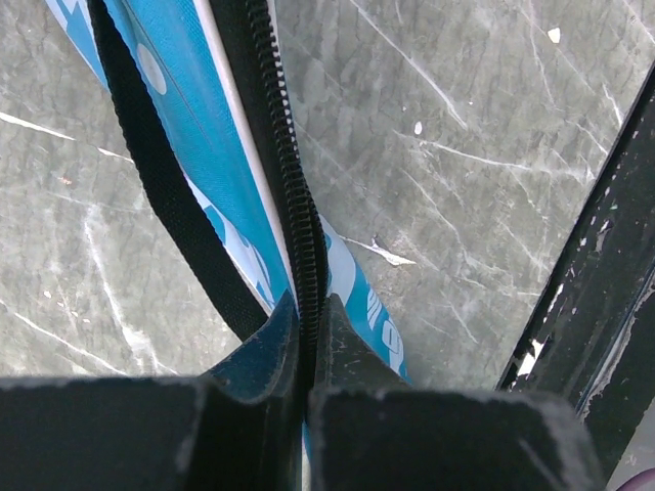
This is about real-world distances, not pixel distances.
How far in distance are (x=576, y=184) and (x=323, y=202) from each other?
178 millimetres

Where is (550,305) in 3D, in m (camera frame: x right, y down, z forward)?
(0.165, 0.044, 0.322)

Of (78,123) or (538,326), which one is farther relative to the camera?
(538,326)

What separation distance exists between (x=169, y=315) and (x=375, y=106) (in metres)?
0.193

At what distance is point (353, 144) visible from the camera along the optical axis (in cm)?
28.5

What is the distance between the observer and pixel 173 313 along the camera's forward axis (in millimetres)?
298

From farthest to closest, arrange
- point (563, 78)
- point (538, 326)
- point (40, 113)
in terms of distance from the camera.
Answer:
point (538, 326) → point (563, 78) → point (40, 113)

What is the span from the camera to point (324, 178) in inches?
11.35

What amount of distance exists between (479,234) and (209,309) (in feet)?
0.632

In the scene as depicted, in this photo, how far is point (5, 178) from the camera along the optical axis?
10.67 inches

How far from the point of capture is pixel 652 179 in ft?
1.008

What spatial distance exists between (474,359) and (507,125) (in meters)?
0.170

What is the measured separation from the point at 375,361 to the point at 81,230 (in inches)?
10.14

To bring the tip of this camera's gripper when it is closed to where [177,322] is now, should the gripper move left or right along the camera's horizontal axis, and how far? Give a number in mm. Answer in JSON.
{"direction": "left", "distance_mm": 98}

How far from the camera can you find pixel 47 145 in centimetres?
26.9

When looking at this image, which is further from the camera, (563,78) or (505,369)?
(505,369)

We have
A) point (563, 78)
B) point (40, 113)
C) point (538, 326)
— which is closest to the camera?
point (40, 113)

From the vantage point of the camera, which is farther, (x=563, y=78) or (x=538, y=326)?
(x=538, y=326)

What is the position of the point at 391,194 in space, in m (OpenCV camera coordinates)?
(0.043, -0.034, 0.294)

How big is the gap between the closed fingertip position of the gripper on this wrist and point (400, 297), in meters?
0.171

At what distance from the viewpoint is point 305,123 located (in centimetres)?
28.0

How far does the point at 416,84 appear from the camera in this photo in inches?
11.05

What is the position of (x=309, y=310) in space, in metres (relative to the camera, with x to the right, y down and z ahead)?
(-0.005, 0.018, 0.121)

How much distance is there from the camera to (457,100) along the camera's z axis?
28.5 centimetres

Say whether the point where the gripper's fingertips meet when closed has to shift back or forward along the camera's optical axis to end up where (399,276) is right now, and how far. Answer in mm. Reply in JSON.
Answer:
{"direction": "forward", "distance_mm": 158}

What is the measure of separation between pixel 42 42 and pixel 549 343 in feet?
1.281

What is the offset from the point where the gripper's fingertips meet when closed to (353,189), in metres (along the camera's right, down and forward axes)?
(0.020, -0.055, 0.142)
